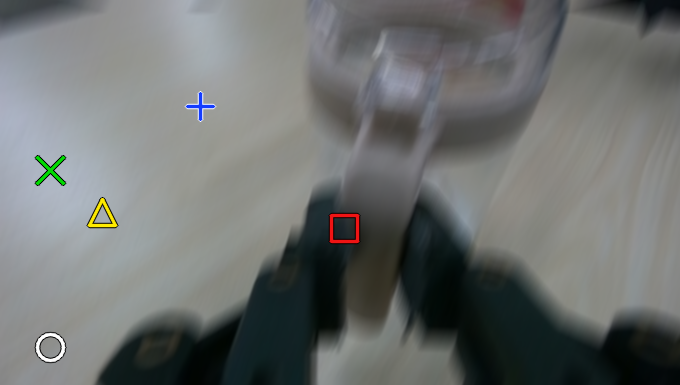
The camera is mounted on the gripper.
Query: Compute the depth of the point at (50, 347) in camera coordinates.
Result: approximately 14cm
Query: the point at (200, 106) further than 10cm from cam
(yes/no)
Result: yes
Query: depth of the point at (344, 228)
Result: approximately 9cm
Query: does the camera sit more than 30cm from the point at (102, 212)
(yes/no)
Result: no
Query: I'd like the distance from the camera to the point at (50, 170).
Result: approximately 21cm
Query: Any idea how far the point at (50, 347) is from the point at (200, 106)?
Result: approximately 17cm
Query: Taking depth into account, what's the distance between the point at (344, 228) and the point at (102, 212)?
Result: approximately 17cm
